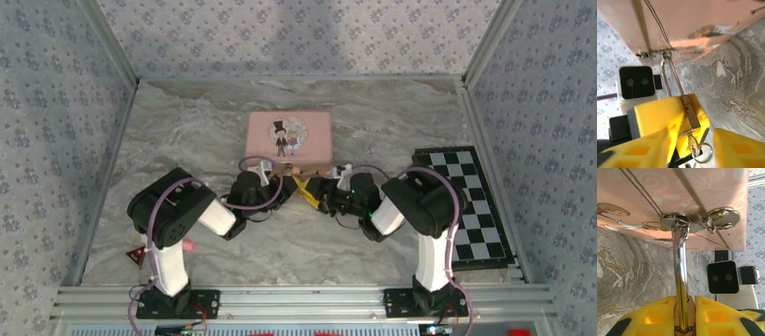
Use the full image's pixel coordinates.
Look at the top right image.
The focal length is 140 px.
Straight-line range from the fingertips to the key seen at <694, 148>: 3.5 cm.
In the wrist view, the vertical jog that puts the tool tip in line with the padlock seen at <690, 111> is 1.3 cm up.
